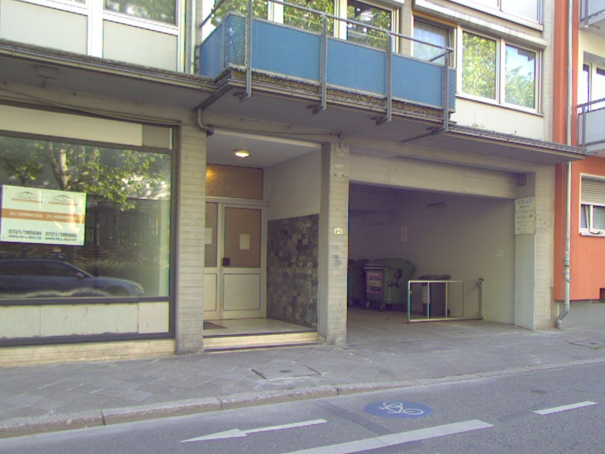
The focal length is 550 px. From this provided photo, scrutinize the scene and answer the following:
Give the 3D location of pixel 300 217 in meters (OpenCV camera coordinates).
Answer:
(-0.03, -0.16, 10.26)

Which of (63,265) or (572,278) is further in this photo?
(63,265)

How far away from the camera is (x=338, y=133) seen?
9.59 m

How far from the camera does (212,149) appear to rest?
34.0 ft

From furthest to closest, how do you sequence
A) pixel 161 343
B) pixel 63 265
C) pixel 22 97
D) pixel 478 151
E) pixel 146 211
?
pixel 63 265, pixel 478 151, pixel 146 211, pixel 161 343, pixel 22 97

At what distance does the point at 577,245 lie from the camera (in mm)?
12370

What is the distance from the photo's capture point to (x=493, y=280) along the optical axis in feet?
42.7

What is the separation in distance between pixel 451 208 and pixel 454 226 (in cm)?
46

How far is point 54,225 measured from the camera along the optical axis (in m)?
7.62

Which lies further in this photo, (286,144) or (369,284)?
(369,284)

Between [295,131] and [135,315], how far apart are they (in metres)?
3.78

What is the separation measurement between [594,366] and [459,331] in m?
2.96

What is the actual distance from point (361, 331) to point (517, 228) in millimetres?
4691

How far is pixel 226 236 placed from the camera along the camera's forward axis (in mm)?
11235

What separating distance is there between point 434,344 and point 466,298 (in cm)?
472

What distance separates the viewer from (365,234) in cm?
1785

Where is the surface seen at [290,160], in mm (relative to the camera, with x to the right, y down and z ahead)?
(-215, -1244, 10794)

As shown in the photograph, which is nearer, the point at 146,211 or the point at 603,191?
the point at 146,211

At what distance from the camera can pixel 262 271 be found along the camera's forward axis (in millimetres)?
11543

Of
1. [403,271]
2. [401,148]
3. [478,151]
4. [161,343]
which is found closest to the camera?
[161,343]

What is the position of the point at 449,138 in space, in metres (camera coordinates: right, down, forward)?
(2.69, -1.57, 10.05)

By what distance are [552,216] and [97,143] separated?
31.3 feet

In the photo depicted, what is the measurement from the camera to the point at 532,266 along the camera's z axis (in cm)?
1188
